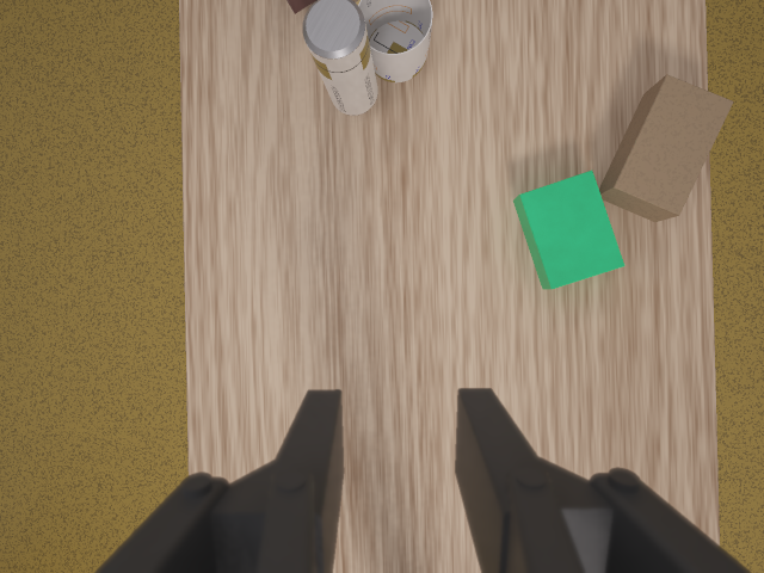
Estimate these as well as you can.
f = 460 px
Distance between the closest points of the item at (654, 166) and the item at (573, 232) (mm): 8
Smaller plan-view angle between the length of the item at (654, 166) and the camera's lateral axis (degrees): 65
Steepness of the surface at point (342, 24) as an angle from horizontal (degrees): 0
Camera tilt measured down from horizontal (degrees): 86
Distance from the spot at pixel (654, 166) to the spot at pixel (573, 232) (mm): 95
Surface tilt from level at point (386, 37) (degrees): 0
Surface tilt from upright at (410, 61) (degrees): 2
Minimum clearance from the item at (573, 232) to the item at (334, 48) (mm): 185
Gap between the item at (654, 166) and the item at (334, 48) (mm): 260
